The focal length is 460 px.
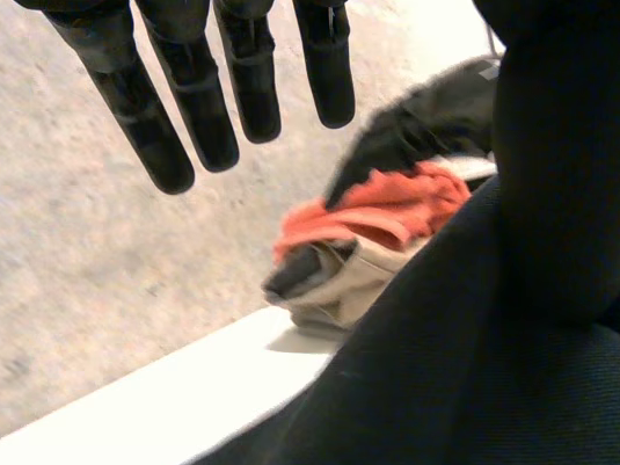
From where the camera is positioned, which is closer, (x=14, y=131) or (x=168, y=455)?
(x=168, y=455)

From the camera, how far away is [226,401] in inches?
18.00

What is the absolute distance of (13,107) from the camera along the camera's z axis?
60.0cm

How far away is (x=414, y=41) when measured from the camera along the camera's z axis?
161.8 centimetres

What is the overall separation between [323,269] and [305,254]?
3.0 centimetres

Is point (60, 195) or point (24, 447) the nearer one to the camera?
point (24, 447)

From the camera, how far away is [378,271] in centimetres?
47.0

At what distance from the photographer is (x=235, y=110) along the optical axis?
0.90 metres

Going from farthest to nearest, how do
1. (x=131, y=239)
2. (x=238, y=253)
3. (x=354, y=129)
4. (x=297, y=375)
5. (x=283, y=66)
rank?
(x=354, y=129) > (x=283, y=66) > (x=238, y=253) > (x=131, y=239) > (x=297, y=375)

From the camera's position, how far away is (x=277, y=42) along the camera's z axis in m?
1.04

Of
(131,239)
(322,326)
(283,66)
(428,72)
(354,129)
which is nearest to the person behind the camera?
(322,326)

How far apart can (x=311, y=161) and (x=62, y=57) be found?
1.808 feet

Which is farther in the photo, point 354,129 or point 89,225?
point 354,129

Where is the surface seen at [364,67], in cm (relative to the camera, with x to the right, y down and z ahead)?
(16.0, -47.9, 133.2)

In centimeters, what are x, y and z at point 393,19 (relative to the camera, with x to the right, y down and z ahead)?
(27.9, -71.0, 151.8)

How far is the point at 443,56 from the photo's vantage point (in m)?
1.81

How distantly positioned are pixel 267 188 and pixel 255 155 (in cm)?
6.9

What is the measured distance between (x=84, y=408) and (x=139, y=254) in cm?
23.3

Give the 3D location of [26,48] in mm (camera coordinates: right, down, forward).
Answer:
(-378, -246, 624)

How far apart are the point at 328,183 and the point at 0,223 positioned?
70.0cm

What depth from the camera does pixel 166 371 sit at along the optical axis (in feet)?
2.07

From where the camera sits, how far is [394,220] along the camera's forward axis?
0.48 meters

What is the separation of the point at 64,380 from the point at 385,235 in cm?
45.6
